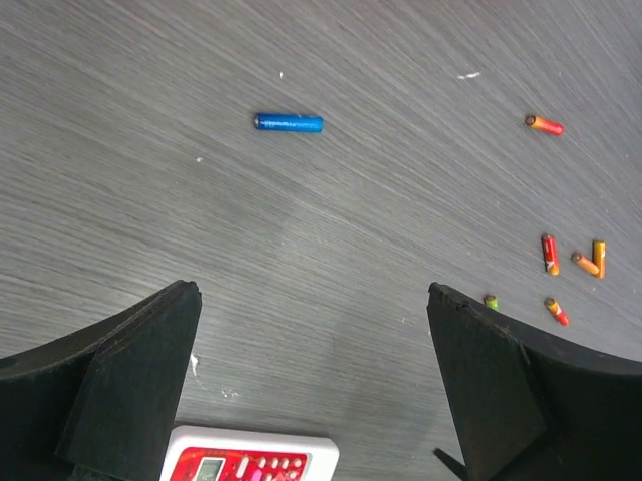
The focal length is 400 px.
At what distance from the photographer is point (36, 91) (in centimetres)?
18.7

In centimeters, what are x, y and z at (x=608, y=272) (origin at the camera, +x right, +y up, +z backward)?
(33.8, -3.5, -45.9)

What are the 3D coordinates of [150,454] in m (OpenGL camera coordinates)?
(-0.046, -0.057, -0.106)

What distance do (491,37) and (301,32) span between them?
16.5cm

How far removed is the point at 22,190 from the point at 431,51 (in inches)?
10.70

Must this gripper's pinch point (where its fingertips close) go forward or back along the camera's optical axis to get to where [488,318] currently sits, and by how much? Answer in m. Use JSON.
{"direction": "back", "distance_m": 0.043}

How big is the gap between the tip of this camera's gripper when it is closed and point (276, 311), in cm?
12.7

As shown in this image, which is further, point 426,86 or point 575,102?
point 575,102

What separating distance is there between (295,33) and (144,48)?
0.088 m

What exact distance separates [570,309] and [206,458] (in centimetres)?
40.4

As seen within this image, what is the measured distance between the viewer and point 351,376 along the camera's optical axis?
0.311m

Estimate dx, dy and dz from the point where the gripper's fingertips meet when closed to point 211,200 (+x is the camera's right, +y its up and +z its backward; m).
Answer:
(-0.063, 0.043, -0.086)

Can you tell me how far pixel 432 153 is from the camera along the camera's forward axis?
0.305 metres

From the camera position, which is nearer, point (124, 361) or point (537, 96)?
point (124, 361)

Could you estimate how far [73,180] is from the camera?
0.201 meters

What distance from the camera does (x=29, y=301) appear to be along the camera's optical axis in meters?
0.203

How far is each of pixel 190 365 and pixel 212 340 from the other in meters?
0.020

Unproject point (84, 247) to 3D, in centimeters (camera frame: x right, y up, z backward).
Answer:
(-12.7, -0.2, -20.9)

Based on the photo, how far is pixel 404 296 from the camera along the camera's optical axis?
1.051ft

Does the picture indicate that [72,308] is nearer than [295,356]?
Yes

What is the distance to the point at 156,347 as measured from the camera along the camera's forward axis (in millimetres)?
111

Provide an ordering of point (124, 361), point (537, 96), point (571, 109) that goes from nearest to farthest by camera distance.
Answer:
point (124, 361), point (537, 96), point (571, 109)

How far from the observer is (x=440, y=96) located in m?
0.297

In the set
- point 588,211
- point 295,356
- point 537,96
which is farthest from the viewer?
point 588,211

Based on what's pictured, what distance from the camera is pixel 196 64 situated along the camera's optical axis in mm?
217

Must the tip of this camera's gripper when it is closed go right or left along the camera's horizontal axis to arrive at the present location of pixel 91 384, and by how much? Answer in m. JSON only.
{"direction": "left", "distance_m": 0.043}

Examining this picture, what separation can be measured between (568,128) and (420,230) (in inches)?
7.71
